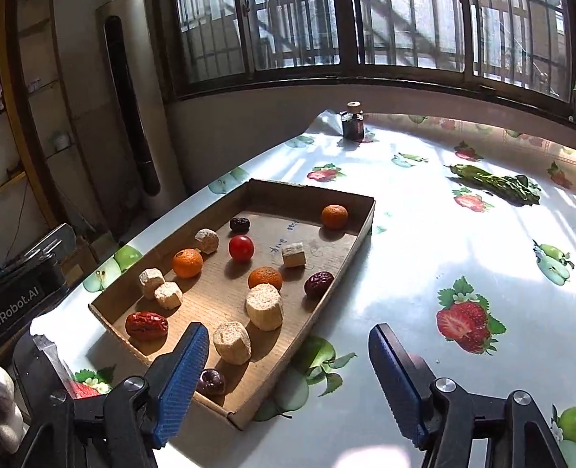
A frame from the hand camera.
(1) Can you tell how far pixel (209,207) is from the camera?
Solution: approx. 15.1 inches
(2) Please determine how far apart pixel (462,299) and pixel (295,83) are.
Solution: approx. 56.8 inches
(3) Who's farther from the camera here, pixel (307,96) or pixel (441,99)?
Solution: pixel (307,96)
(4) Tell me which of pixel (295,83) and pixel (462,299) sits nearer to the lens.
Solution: pixel (462,299)
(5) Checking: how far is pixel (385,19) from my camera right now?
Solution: approx. 42.6 inches
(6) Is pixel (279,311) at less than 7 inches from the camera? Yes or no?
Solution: no
